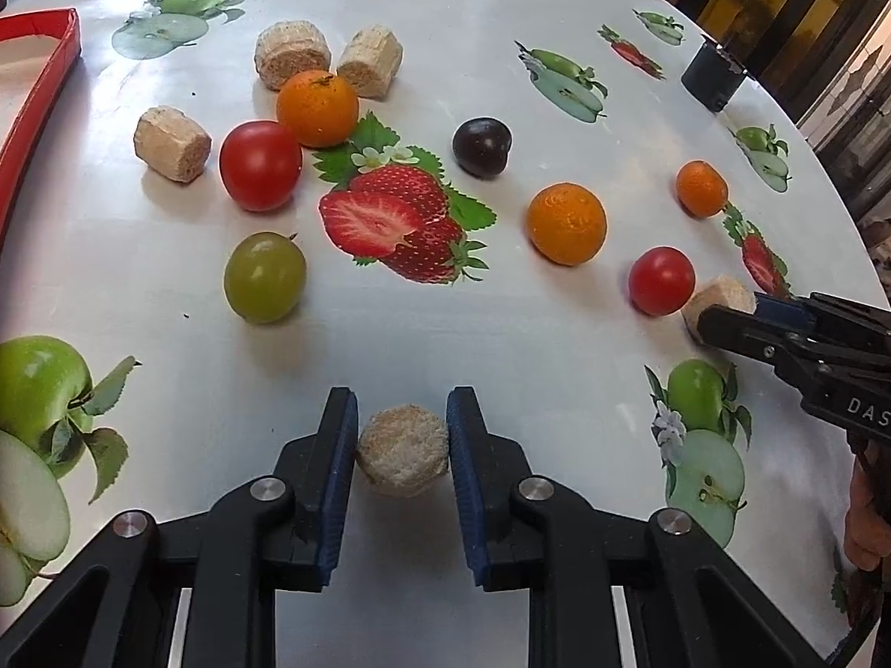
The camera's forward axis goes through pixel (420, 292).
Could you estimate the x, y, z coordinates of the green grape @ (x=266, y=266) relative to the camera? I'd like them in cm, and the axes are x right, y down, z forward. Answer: -3.9, -0.5, 13.1
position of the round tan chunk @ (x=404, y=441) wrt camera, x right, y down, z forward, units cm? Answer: 0.1, 3.9, 10.9
